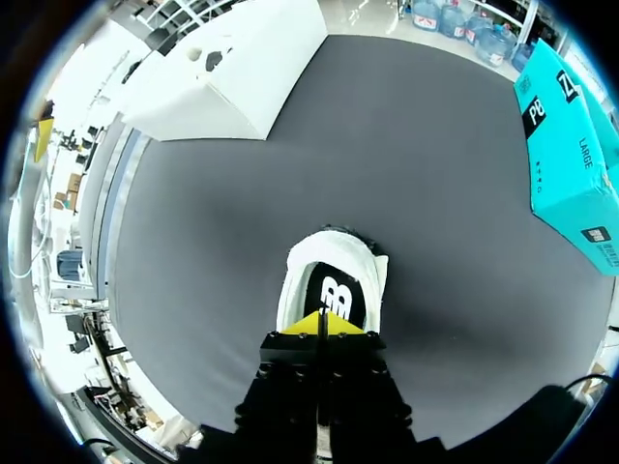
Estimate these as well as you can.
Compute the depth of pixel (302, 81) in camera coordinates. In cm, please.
The depth is 26.5 centimeters.
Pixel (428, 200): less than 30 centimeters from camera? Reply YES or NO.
YES
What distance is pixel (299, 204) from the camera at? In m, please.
It's 0.243 meters away.
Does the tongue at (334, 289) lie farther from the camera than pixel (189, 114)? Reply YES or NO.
NO
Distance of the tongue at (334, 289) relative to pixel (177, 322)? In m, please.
It comes to 0.319 meters.
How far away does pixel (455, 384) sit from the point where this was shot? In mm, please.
I'd say 174 millimeters.
